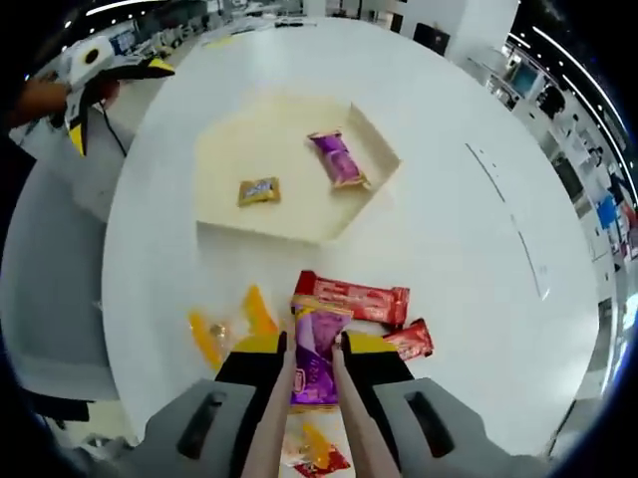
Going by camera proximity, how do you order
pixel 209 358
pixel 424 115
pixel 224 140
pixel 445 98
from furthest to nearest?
pixel 445 98
pixel 424 115
pixel 224 140
pixel 209 358

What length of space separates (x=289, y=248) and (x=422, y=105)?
37.7 cm

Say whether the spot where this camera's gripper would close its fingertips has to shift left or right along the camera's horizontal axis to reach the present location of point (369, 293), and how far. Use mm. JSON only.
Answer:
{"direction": "right", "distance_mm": 32}

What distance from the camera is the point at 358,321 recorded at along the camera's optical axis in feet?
0.538

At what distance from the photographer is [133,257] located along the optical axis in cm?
17.3

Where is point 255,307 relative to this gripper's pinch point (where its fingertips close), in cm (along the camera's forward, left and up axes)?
(2.7, 5.7, 0.4)

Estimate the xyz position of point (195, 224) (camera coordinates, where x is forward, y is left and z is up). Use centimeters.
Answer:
(19.1, 12.2, 1.6)

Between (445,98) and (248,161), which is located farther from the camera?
(445,98)

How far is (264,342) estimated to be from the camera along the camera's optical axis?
0.295 feet

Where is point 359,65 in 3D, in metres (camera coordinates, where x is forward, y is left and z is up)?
(0.372, -0.107, 0.425)

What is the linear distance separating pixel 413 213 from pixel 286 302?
15.6cm

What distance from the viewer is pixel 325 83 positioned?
1.025 feet

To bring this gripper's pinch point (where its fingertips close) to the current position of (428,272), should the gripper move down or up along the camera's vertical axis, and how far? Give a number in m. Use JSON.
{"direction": "up", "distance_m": 0.025}

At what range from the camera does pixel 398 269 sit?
0.183 metres

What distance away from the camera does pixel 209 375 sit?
0.138 meters

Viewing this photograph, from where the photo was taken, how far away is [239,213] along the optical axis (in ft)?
0.626

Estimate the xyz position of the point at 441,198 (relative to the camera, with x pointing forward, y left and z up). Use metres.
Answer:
(0.219, -0.151, 0.051)

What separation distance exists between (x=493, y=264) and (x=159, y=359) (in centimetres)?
38.1

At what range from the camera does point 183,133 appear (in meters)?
0.249

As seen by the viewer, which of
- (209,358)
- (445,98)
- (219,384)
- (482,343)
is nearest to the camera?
(219,384)

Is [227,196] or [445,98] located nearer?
[227,196]

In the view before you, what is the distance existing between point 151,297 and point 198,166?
14.9cm

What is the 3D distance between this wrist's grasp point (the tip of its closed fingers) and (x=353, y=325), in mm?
43

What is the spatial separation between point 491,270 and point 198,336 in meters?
0.309

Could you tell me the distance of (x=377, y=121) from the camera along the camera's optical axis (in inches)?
10.55

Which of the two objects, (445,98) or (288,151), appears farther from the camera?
(445,98)

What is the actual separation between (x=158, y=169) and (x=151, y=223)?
0.089 meters
